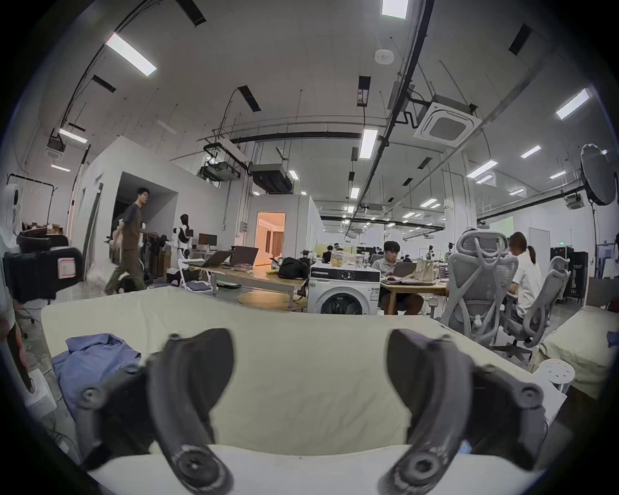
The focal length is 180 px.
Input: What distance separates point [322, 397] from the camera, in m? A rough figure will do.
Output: Around 0.37 metres
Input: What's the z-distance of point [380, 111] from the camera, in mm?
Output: Around 4219 millimetres
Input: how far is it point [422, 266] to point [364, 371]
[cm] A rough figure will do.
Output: Around 125 centimetres
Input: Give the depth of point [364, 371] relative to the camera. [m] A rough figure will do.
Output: Around 0.49 metres
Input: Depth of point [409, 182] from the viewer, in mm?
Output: Around 8446 millimetres
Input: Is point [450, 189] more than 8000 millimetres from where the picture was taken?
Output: Nope
